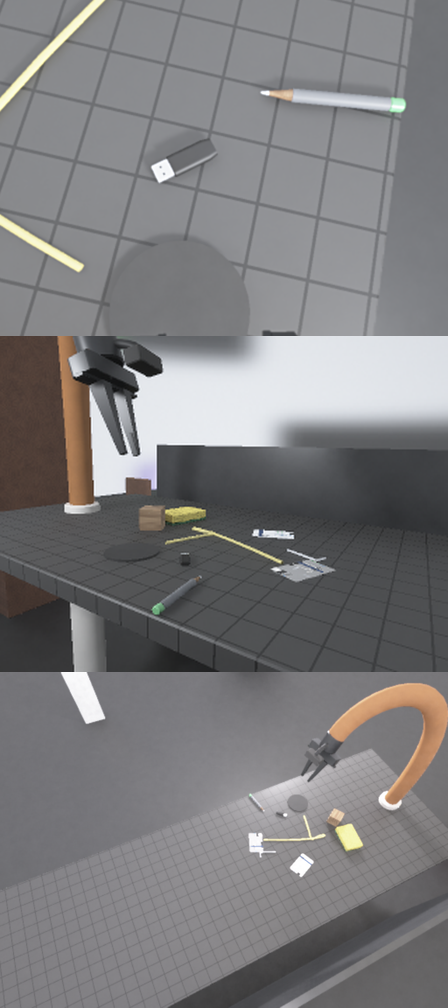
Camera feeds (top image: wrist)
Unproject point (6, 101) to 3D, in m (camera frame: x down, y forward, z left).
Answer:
(-0.047, 0.289, 0.152)

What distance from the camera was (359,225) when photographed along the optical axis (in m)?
0.299

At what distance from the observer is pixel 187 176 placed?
294 mm

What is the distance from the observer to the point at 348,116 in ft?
1.036

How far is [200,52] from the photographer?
315 millimetres

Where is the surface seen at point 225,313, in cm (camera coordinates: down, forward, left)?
(9.4, 27.3, -0.1)

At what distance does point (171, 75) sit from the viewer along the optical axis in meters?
0.309

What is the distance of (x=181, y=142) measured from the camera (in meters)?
0.299

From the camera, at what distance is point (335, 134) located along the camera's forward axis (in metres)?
0.312

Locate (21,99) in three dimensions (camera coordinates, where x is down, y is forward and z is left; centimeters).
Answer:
(-4.9, 29.4, 14.4)

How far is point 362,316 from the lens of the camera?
286 mm

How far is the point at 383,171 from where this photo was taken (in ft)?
1.015
